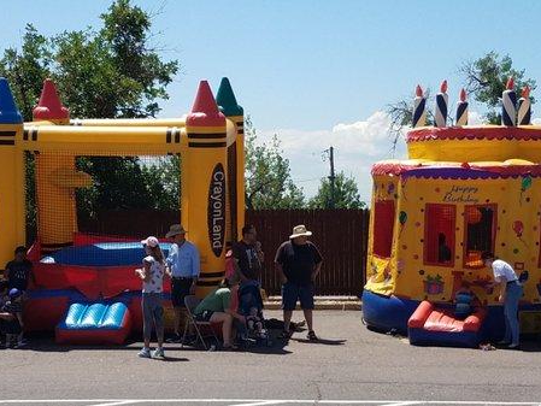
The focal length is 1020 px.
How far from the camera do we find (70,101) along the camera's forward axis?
2187 centimetres

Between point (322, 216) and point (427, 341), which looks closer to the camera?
point (427, 341)

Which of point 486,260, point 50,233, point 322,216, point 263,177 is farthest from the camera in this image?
point 263,177

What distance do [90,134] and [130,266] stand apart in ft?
6.46

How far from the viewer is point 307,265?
14380mm

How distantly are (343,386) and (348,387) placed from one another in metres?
0.08

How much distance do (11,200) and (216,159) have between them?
2986mm

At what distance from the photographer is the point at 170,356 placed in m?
12.9

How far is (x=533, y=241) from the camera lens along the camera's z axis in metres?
14.3

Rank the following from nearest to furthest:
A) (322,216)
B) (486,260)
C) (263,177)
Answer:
(486,260), (322,216), (263,177)

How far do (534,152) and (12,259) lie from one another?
7.69m

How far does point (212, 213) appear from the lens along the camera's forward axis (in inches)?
554

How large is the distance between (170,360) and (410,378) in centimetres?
307

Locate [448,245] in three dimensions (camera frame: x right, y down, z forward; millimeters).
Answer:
(2539, 600, 14468)

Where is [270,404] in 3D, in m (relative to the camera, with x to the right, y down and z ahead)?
(0.00, 1.92, 9.70)

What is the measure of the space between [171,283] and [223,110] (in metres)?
3.91

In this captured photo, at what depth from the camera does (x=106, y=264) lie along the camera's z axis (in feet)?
47.3

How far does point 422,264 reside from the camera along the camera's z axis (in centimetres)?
1457

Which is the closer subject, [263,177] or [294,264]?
[294,264]

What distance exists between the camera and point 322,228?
1967 centimetres

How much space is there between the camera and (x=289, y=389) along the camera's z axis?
412 inches

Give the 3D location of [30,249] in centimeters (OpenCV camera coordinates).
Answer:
(-364, 71, 1549)

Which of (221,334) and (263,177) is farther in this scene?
(263,177)
